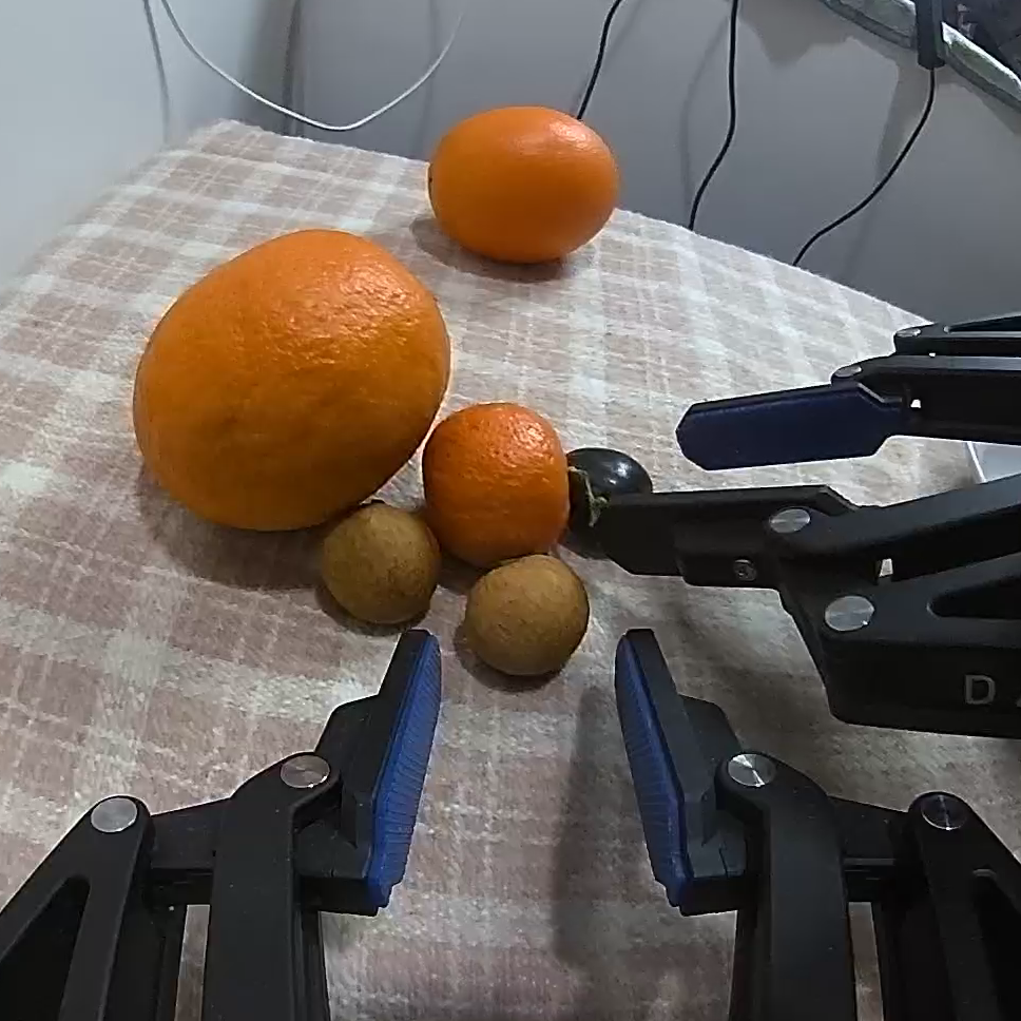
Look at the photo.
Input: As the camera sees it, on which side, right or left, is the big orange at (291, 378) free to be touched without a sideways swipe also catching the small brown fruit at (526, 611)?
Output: left
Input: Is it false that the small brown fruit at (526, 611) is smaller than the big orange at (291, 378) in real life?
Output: no
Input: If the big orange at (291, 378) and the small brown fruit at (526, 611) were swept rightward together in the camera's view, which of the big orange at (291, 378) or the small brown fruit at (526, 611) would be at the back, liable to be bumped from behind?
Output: the big orange
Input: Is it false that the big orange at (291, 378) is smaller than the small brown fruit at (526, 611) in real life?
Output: yes
